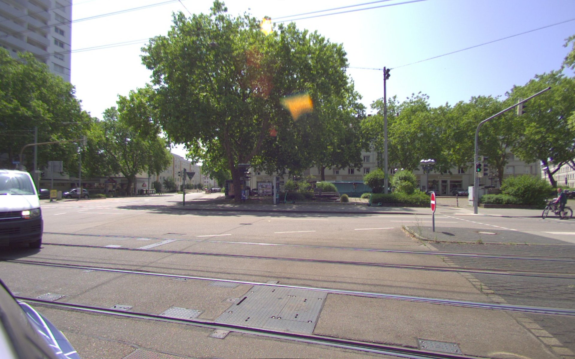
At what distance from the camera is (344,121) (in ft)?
177

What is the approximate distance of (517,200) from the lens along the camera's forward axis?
869 inches

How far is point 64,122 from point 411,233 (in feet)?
170

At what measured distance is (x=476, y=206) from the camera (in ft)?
72.3

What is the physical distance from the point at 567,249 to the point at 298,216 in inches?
457

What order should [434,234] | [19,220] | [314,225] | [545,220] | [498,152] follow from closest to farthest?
[19,220] → [434,234] → [314,225] → [545,220] → [498,152]

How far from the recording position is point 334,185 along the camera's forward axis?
1723 inches

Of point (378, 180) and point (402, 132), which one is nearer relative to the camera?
point (378, 180)

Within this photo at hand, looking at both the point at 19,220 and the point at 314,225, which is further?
the point at 314,225

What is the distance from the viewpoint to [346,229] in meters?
10.7

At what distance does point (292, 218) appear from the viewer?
1542 centimetres

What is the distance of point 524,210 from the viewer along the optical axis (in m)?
19.8

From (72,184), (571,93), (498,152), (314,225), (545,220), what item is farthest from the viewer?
(72,184)

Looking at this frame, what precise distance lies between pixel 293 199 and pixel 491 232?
22737mm

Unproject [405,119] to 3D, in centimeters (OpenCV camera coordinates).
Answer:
(2057, -971, 5039)

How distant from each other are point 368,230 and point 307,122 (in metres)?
18.6

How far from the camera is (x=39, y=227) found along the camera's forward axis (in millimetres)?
7244

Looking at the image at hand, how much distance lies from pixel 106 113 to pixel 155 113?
49.8 metres

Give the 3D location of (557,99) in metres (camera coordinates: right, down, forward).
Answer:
(37.84, -10.60, 41.19)

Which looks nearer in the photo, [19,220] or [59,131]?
[19,220]

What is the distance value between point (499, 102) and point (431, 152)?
11.8 m

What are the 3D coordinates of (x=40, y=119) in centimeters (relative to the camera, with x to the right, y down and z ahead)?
(-3201, -761, 3942)

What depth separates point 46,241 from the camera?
817cm
